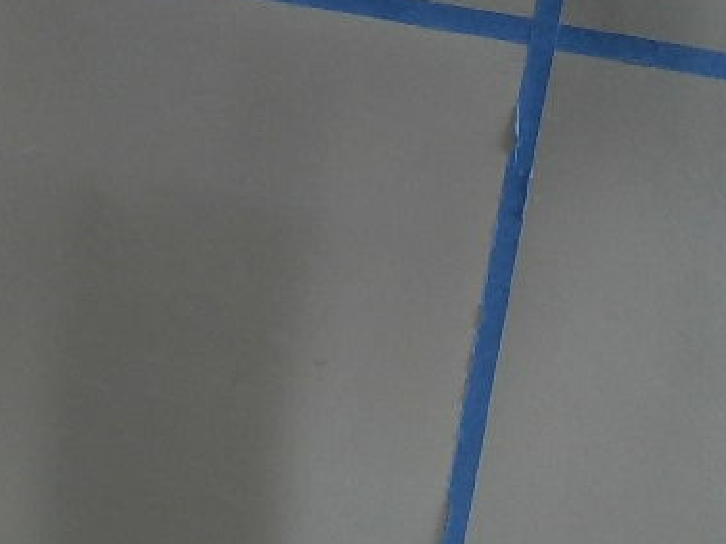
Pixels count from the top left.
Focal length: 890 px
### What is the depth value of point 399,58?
33.5 cm.

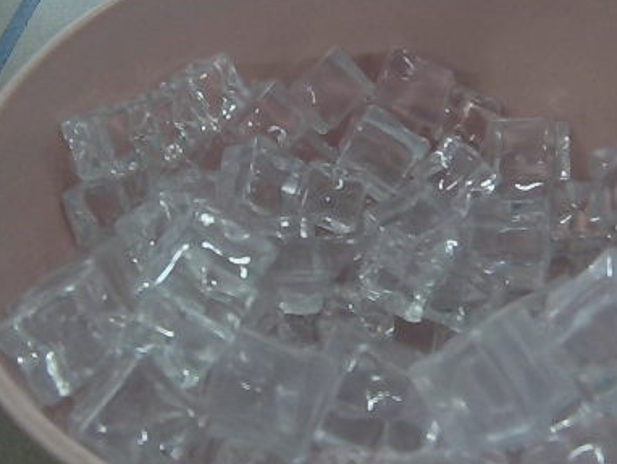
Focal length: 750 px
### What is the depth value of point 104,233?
20.5 cm.

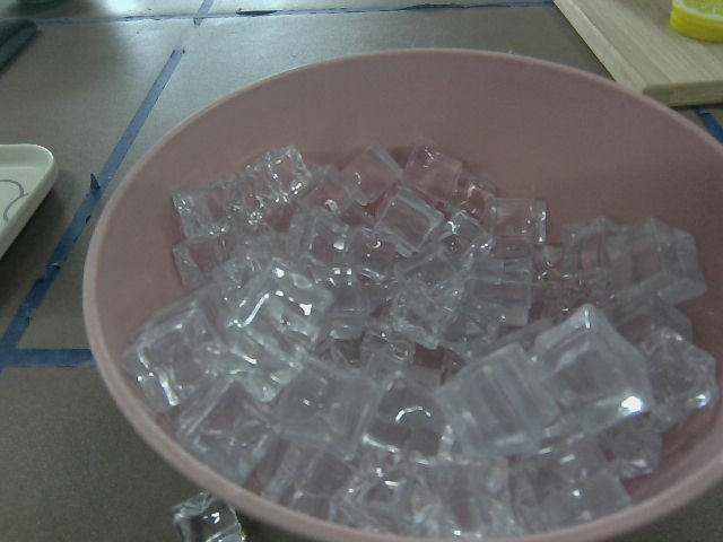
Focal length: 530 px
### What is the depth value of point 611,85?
19.7 cm.

